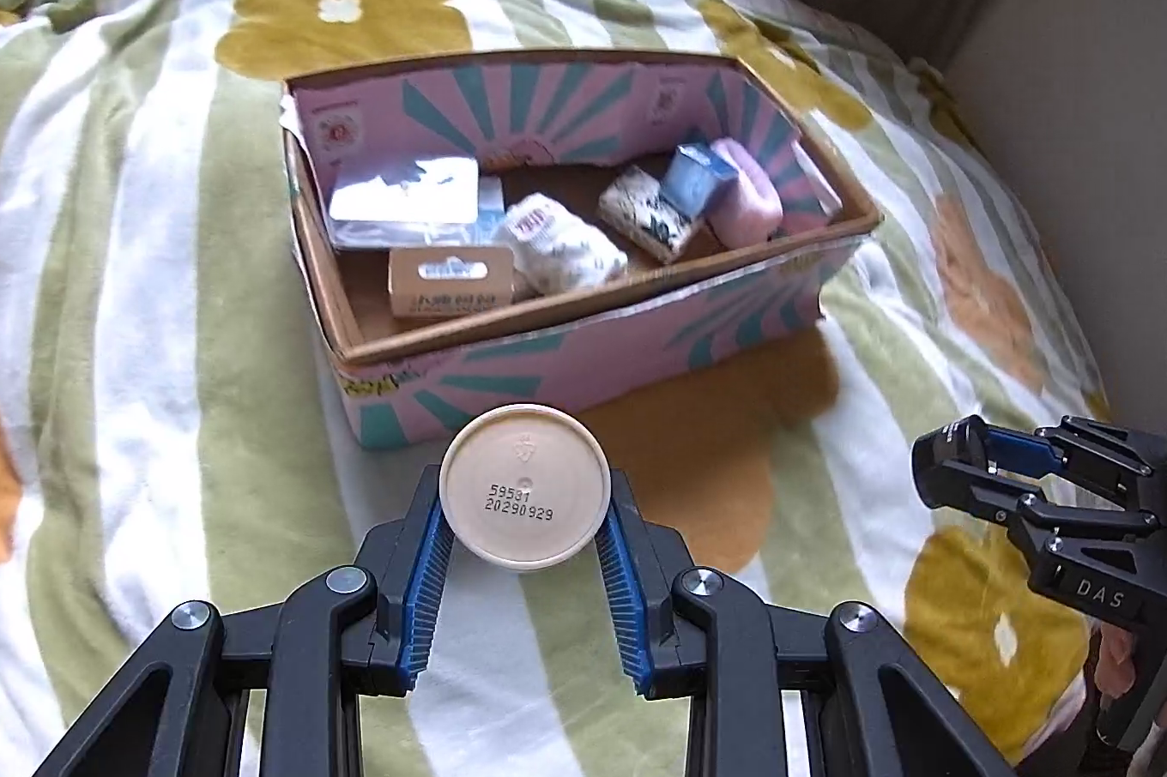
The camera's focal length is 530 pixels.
closer to viewer the small blue box at (698, 175) vs the beige round container at (526, 473): the beige round container
grip width for the beige round container at (526, 473): 3.4 cm
distance from the blanket at (93, 426) to the small blue box at (698, 175): 39.2 cm
